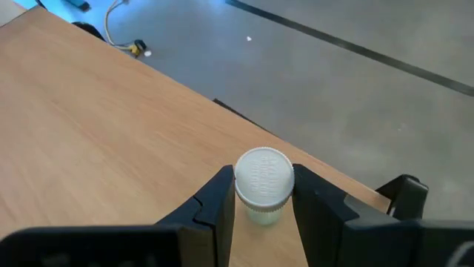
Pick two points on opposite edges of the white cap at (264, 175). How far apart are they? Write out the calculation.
True size ≈ 2.7 cm
Edge pixels: (264, 147), (264, 211)
Size in the image = 211 − 147 = 64 px
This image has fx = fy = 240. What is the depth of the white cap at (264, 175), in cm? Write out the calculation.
Distance = focal length × true size ÷ size in the image = 240 × 2.7 ÷ 64 = 10.1 cm
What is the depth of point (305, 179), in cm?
8.8
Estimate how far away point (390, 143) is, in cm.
124.0
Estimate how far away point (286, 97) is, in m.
1.424
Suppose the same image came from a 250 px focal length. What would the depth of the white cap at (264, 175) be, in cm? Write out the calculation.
Distance = focal length × true size ÷ size in the image = 250 × 2.7 ÷ 64 = 10.5 cm
